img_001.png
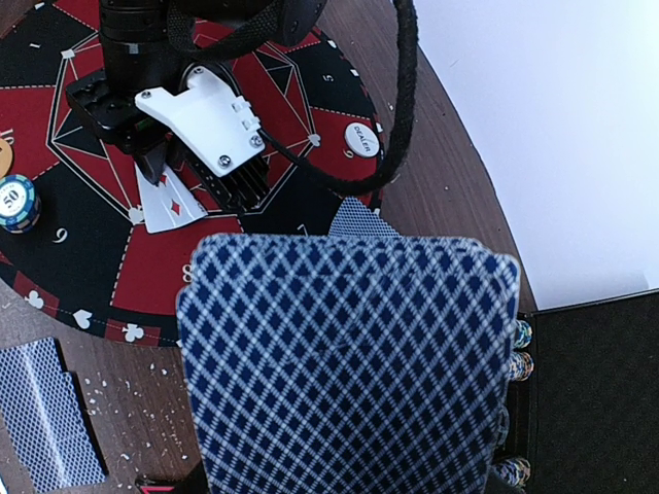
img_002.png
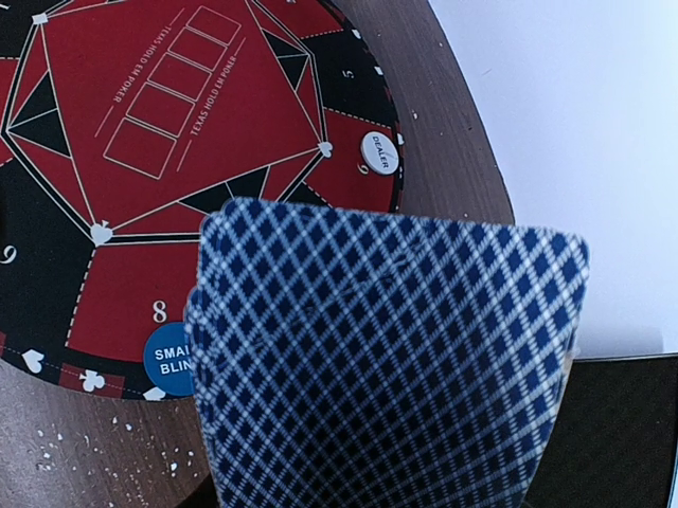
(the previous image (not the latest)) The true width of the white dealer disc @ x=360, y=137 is 4.8 centimeters.
